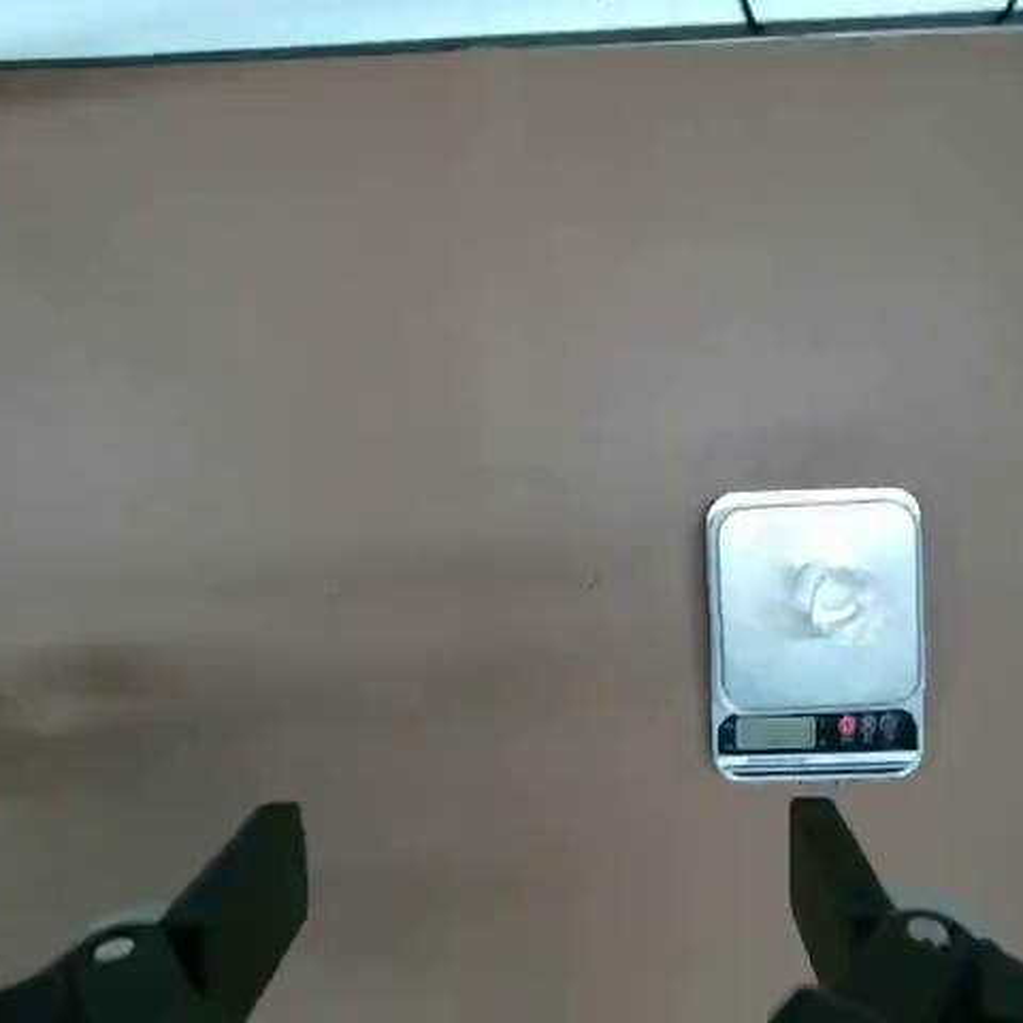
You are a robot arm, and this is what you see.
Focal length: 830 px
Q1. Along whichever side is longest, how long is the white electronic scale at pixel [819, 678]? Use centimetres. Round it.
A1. I'd put the white electronic scale at pixel [819, 678] at 20 cm.

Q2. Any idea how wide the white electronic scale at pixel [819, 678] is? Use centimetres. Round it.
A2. Around 15 cm across.

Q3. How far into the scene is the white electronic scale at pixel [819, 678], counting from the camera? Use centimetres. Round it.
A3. About 56 cm from the camera.

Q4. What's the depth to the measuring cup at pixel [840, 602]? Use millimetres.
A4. I'd say 555 mm.

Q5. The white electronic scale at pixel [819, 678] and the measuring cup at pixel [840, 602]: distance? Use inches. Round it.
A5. Roughly 2 in.

